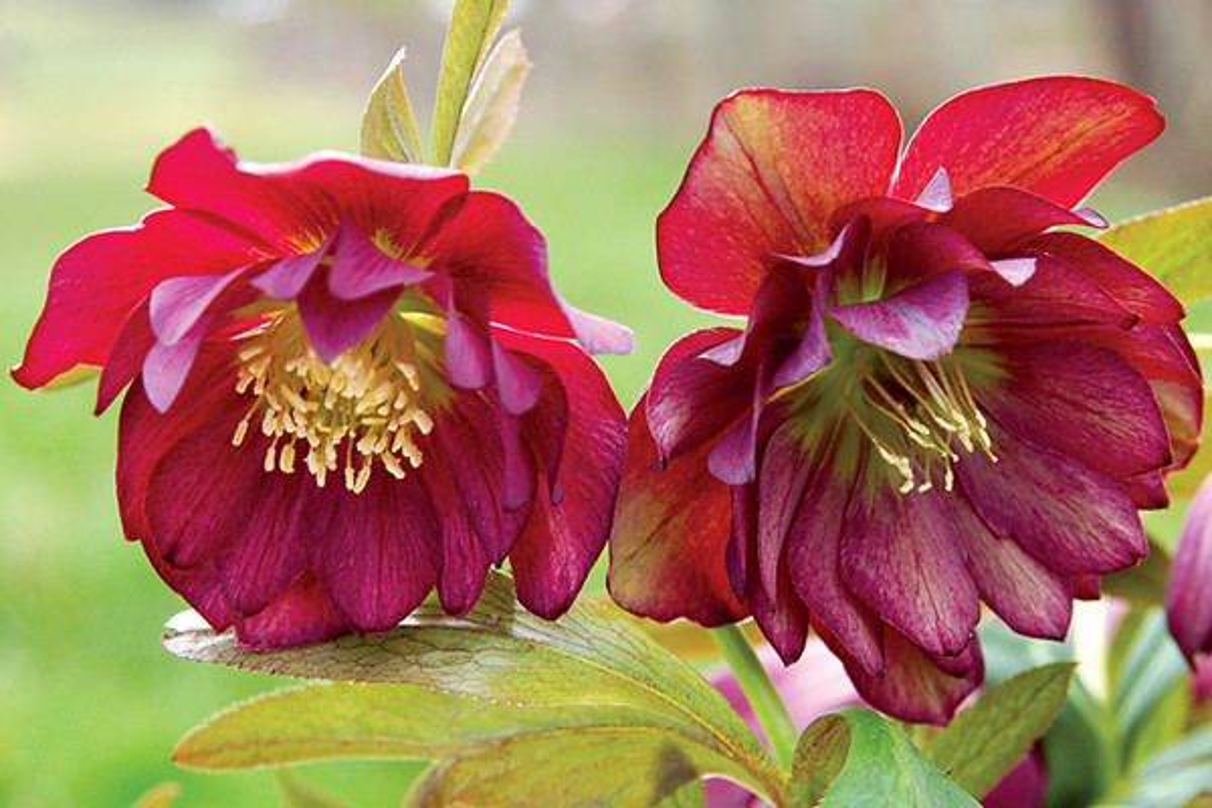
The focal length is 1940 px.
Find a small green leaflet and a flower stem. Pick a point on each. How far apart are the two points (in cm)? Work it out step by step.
Small green leaflet: pixel (491, 106), depth ≈ 26.1 cm
Flower stem: pixel (758, 691), depth ≈ 26.3 cm
Gap across the image ≈ 8.7 cm
Depth gap = 26.3 - 26.1 = 0.2 cm
Total distance = √(gap across the image² + depth gap²) = √(8.7² + 0.2²) = 8.7 cm
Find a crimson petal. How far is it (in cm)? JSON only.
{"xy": [1031, 138], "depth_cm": 23.3}
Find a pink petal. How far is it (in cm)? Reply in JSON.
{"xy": [574, 481], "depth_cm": 22.9}
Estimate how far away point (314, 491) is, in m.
0.238
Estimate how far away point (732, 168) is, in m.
0.227
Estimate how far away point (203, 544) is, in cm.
22.8
